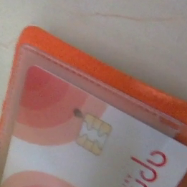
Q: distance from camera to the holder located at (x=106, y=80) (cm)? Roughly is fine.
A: 8 cm.
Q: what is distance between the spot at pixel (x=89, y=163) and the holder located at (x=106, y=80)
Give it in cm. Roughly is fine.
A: 3 cm.
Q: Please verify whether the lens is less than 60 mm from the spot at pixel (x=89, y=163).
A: No.
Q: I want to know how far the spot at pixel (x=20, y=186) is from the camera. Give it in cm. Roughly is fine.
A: 10 cm.
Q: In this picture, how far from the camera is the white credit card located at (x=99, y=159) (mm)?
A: 85 mm.
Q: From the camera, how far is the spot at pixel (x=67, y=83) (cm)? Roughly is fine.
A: 9 cm.
